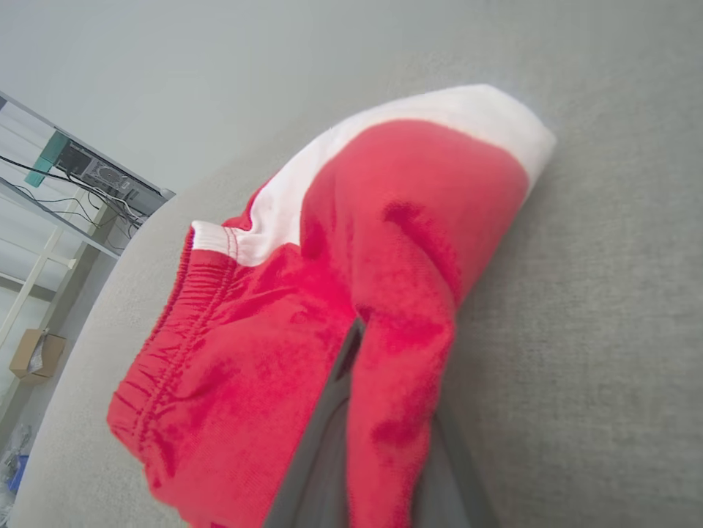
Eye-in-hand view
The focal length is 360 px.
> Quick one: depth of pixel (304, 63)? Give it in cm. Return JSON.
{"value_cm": 58.4}
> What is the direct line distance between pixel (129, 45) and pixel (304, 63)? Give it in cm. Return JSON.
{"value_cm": 31.6}
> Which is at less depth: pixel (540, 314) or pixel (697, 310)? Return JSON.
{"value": "pixel (697, 310)"}
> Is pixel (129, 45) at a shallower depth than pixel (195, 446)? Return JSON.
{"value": false}
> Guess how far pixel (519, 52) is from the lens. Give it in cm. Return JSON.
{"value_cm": 18.8}
